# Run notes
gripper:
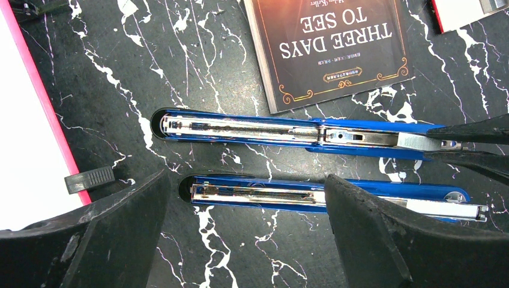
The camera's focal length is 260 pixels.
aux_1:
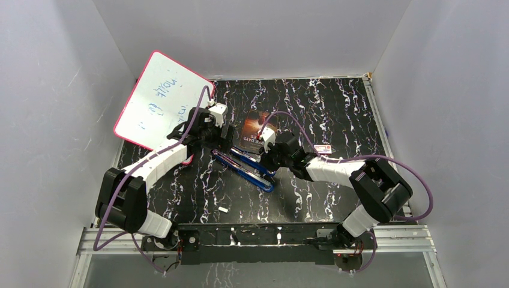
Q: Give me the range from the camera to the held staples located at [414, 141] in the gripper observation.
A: about 0.216 m
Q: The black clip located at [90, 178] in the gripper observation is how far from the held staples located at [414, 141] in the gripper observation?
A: about 0.258 m
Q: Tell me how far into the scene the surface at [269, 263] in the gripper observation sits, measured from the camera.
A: about 0.252 m
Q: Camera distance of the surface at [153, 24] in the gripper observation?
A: about 0.226 m
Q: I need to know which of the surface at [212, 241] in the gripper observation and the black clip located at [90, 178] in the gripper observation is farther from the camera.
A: the surface at [212, 241] in the gripper observation
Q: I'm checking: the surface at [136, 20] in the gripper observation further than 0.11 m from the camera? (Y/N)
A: Y
